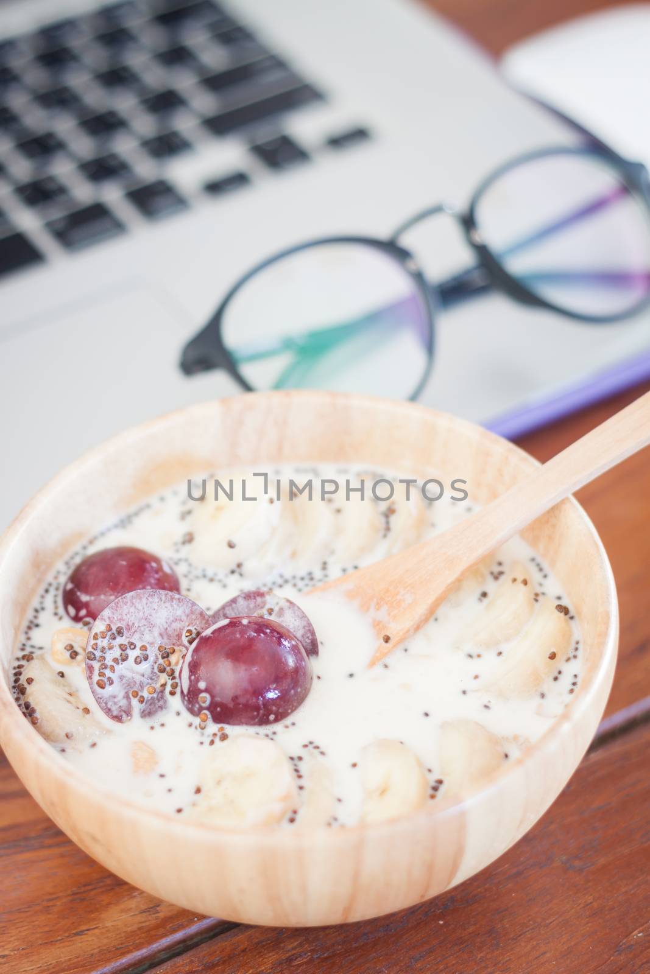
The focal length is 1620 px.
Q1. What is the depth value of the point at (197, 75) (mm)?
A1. Around 512 millimetres.

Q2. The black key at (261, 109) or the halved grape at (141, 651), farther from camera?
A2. I'd go with the black key.

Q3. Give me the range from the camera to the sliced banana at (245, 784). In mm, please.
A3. It's 284 millimetres away.

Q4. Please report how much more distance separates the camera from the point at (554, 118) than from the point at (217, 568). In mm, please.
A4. About 151 millimetres further away.

